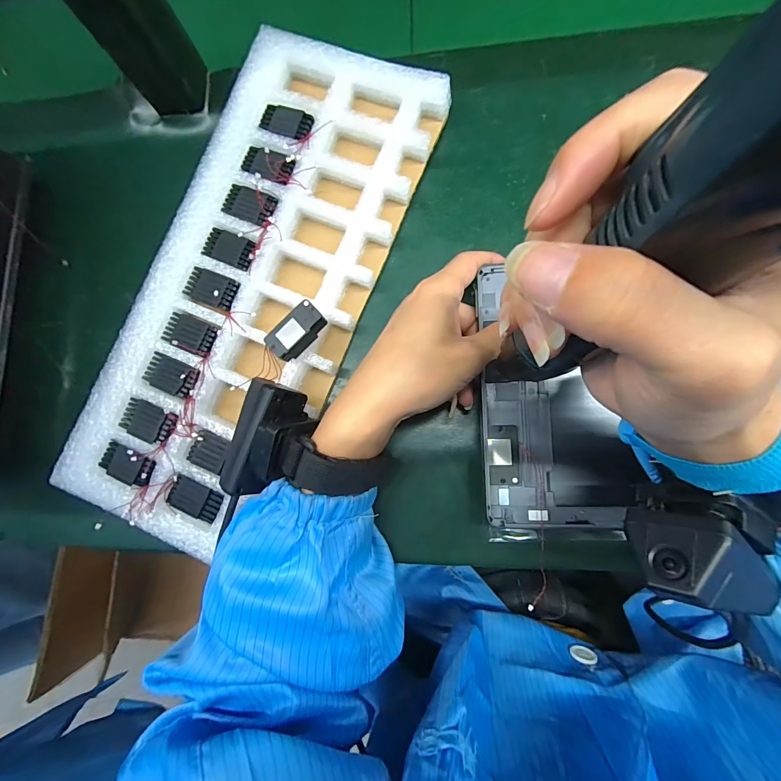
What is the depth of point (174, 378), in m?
0.26
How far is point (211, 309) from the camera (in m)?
0.25
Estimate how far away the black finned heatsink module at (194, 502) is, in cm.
24.9
